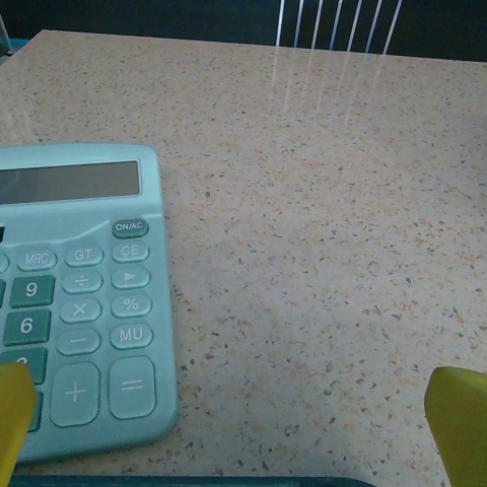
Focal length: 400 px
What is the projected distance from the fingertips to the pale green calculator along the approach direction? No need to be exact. Approx. 74 mm
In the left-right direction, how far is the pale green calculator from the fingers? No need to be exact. Left 82 mm
